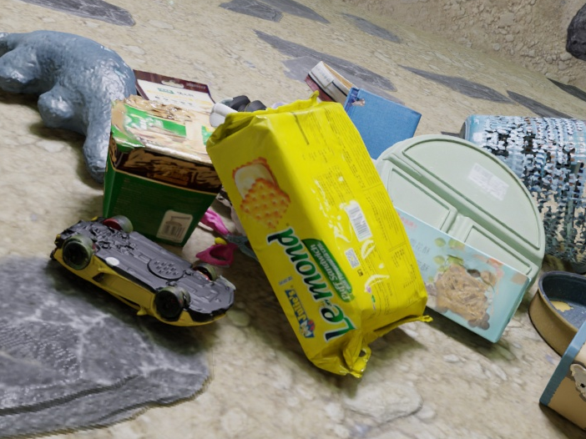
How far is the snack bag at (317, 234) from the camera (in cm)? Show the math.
Endpoints: (234, 113), (361, 375)
True span ≈ 25.8 cm
Apparent span = √((361 - 234)² + (375 - 113)²) = 291 px
Focal length ≈ 770 px
Distance = focal length × true span / apparent span = 770 × 25.8 / 291 = 68.3 cm
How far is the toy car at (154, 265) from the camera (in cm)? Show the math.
Endpoints: (66, 228), (222, 316)
True span ≈ 14.3 cm
Apparent span = √((222 - 66)² + (316 - 228)²) = 179 px
Distance = focal length × true span / apparent span = 770 × 14.3 / 179 = 61.5 cm
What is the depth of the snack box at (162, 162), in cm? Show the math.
Endpoints: (162, 102), (162, 243)
True span ≈ 13.2 cm
Apparent span = 243 - 102 = 141 px
Distance = focal length × true span / apparent span = 770 × 13.2 / 141 = 72.1 cm
